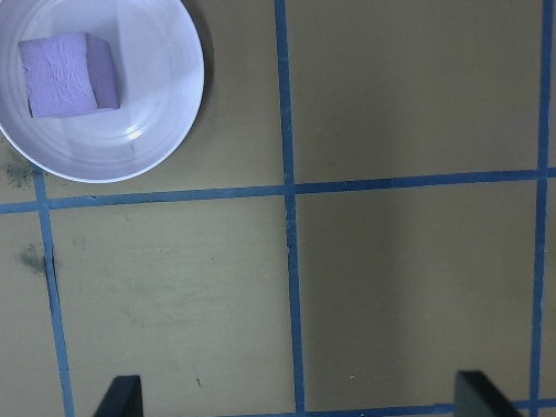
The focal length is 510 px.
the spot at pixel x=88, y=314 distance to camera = 20.1 inches
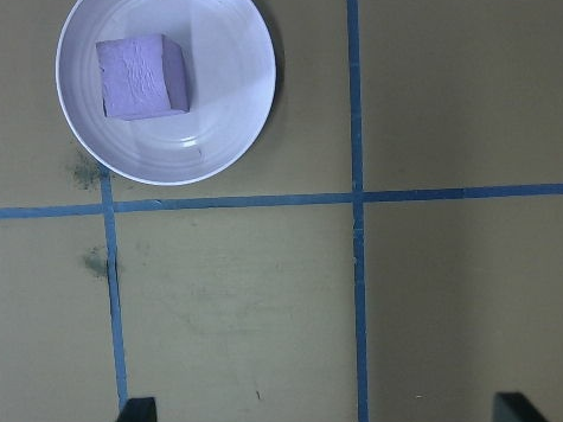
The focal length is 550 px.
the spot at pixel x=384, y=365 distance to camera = 21.1 inches
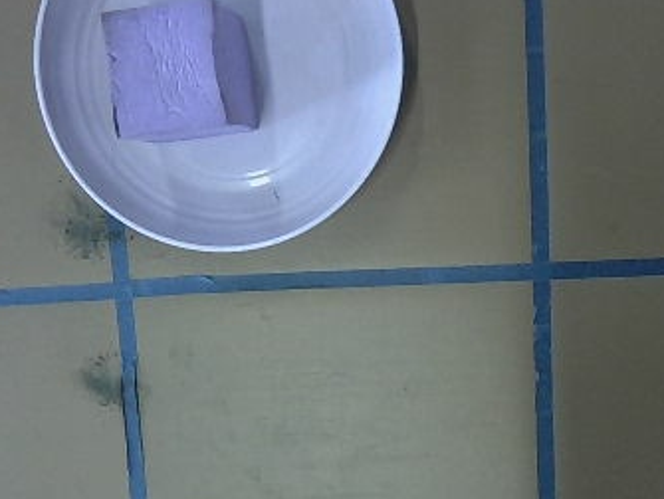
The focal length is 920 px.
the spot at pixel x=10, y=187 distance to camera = 21.6 inches
